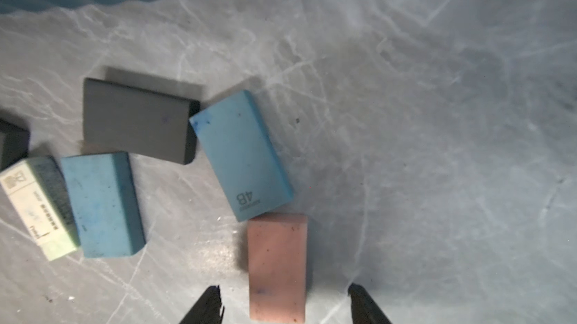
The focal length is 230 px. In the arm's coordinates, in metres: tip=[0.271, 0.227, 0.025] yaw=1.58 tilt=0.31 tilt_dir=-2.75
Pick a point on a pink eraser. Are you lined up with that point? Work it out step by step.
Pink eraser: pixel (276, 269)
Spot straight below the gripper: (288, 292)
Error right in the picture ≈ -0.005 m
Error up in the picture ≈ 0.009 m
Picture right, in the arm's axes = (cos(yaw), sin(yaw)) = (cos(1.58), sin(1.58)) = (-0.009, 1.000)
Picture up, in the arm's axes = (-sin(yaw), cos(yaw)) = (-1.000, -0.009)
Move = error right × picture right + error up × picture up = -0.005 × (-0.009, 1.000) + 0.009 × (-1.000, -0.009) = (-0.009, -0.005) m
Goal = tip + move = (0.271, 0.227) + (-0.009, -0.005) = (0.262, 0.222) m
Distance to move = √((-0.009)² + (-0.005)²) = 0.010 m
Lined up (within 0.02 m)? 0.010 < 0.02, so yes
